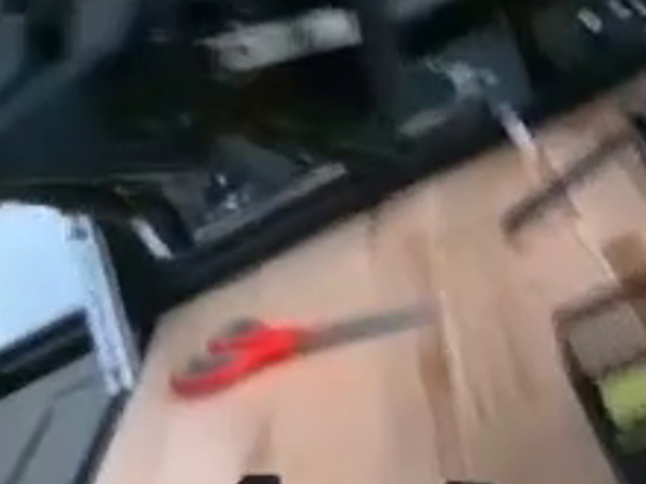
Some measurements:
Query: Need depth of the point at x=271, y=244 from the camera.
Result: Roughly 74.1 centimeters from the viewpoint.
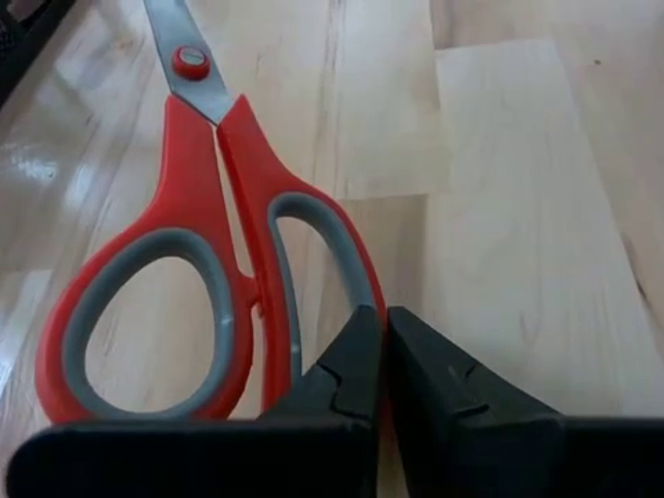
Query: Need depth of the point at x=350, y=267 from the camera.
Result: Roughly 11.2 centimeters from the viewpoint.
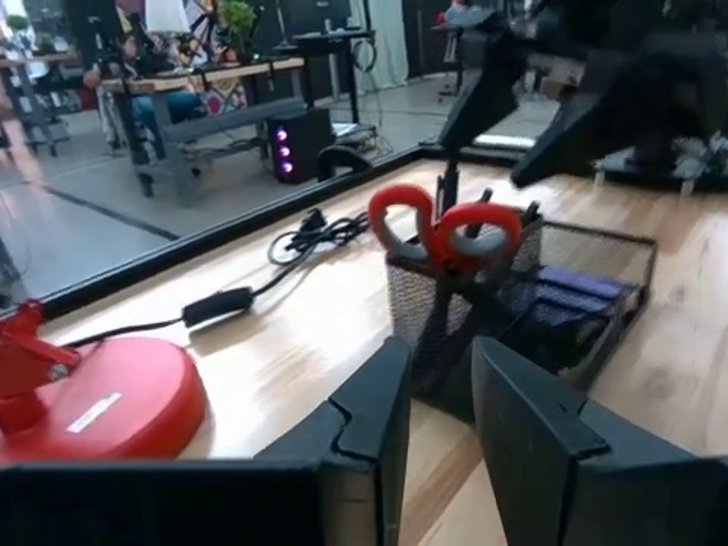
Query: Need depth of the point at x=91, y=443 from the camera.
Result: Roughly 28.4 centimeters from the viewpoint.
